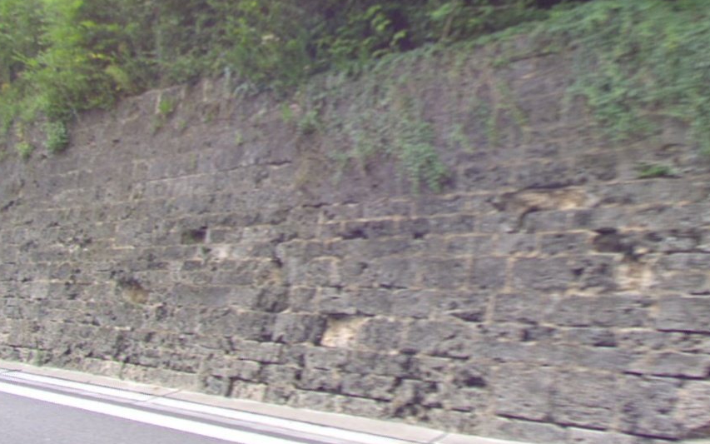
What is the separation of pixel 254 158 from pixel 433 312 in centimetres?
351

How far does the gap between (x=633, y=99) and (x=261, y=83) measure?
4.98 m

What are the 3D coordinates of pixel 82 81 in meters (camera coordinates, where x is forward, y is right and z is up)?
(13.18, -4.15, 2.09)

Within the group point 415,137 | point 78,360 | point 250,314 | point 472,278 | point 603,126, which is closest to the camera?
point 603,126

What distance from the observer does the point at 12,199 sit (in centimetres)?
1480

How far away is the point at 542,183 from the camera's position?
687 cm

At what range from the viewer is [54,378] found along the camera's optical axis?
11154mm

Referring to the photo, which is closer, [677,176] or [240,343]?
[677,176]

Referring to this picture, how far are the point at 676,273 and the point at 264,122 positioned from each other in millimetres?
5492

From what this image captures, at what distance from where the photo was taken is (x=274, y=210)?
9.30 meters

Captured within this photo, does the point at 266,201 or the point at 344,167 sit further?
the point at 266,201

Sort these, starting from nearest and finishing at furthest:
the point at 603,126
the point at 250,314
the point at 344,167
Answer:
the point at 603,126 → the point at 344,167 → the point at 250,314

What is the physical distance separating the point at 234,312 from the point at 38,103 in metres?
7.13

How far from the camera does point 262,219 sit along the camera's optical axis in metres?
9.43

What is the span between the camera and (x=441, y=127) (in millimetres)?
7826

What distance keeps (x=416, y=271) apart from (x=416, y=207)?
0.60m

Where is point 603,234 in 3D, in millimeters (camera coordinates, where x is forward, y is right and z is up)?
(6376, 1947, -97)

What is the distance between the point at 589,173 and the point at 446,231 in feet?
4.82

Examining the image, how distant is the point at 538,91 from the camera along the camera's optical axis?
7116mm

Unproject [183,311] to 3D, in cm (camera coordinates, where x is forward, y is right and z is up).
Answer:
(1001, -201, -103)

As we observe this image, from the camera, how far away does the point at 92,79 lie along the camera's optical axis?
13.2m

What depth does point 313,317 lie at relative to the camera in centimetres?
834

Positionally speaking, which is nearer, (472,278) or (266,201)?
(472,278)
